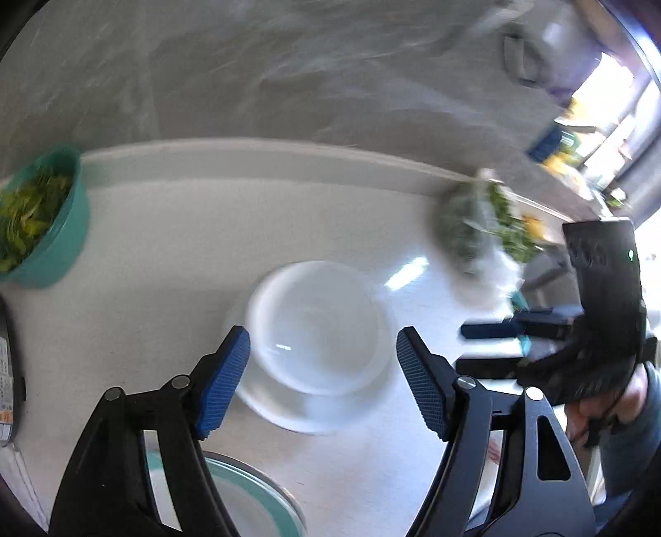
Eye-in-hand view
Is the point at (126, 190) at less than 0.2 m from the camera? (yes/no)
No
distance from camera to the point at (415, 347)? [m] Just the number.
0.100
Please tell me whether the point at (129, 374) or the point at (277, 121) is farther from the camera.
point at (277, 121)
Can you tell if the point at (503, 295) is closer to the camera than the point at (248, 440)? (yes/no)
No
how far away is the point at (136, 369) from the camera in this shot
[m] Just the number.
0.219
Find the distance between the point at (277, 121) and the point at (415, 347). [m] Just the number.
0.328
